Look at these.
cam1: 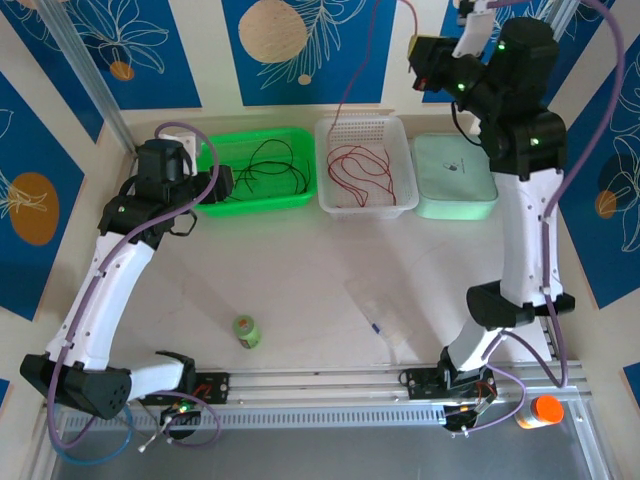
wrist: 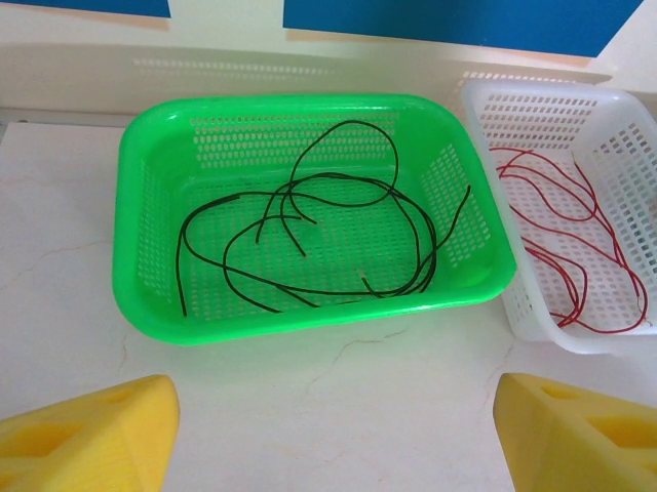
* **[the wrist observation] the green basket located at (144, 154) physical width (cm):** 37
